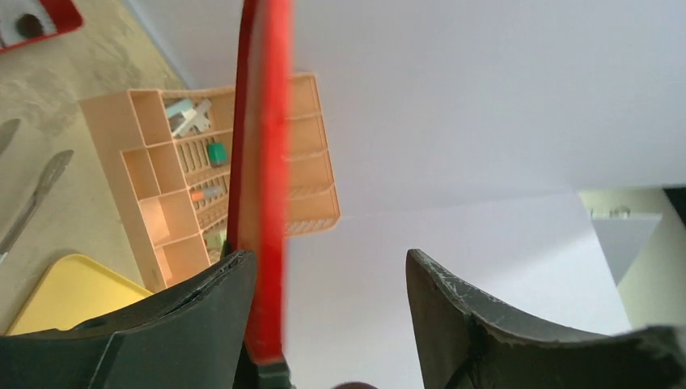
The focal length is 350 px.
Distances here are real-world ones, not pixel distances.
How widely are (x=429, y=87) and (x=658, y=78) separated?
47.6cm

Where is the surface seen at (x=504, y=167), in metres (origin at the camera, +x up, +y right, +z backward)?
(0.084, 0.429, -0.951)

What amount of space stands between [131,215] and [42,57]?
0.24 m

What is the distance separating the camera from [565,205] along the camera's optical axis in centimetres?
101.4

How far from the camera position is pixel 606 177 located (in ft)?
3.21

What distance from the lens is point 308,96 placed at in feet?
2.47

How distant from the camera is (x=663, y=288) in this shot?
6.155 feet

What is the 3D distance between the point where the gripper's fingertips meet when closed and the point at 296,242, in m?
1.03

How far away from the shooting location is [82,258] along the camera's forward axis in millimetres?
481

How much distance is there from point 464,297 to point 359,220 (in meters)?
1.06

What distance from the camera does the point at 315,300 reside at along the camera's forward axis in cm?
101.8

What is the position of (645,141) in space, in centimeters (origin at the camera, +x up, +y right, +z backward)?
(14.2, 75.1, -86.7)

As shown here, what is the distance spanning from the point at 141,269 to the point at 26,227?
0.18 metres

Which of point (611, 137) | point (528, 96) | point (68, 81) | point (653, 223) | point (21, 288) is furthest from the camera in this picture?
point (653, 223)

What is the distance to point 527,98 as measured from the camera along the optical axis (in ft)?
2.53

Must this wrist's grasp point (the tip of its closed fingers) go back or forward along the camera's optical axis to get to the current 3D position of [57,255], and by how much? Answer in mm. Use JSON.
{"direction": "forward", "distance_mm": 307}

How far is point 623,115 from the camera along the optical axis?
2.632ft

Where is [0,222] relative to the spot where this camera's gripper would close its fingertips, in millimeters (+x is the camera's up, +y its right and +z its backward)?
(-4, -396, -252)

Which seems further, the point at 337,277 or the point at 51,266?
the point at 337,277

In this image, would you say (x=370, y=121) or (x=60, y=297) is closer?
(x=60, y=297)

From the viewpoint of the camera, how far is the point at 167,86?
69.4cm

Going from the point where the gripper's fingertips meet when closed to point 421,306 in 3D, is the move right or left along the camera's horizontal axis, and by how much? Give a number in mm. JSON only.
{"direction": "right", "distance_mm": 32}

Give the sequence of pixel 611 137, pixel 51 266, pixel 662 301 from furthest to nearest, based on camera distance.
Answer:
pixel 662 301 > pixel 611 137 > pixel 51 266

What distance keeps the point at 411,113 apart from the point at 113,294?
67.6cm

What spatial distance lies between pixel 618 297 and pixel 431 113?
0.64m

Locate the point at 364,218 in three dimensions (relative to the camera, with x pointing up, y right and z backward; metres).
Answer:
(-0.068, 0.054, -1.151)

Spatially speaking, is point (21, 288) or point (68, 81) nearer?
point (21, 288)
